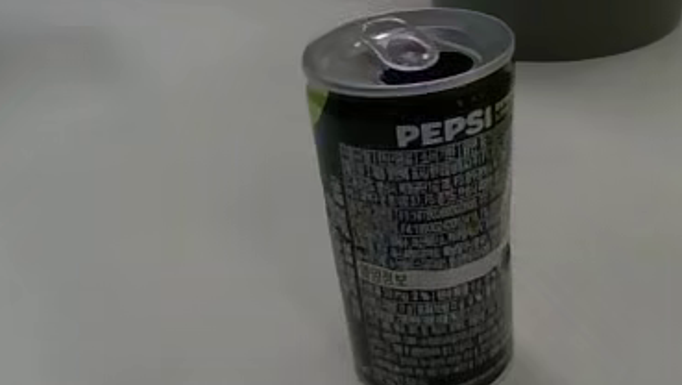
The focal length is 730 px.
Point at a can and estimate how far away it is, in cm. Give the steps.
Location: (414, 206)
Opposite edges: (326, 205), (511, 205)
Span in pixels = 511 - 326 = 185 px
Physical span ≈ 4.9 cm
Depth = focal length * physical span / span in pixels = 730 * 4.9 / 185 = 19.3 cm
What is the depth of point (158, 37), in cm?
52.9
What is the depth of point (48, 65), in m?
0.49
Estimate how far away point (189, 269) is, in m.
0.28
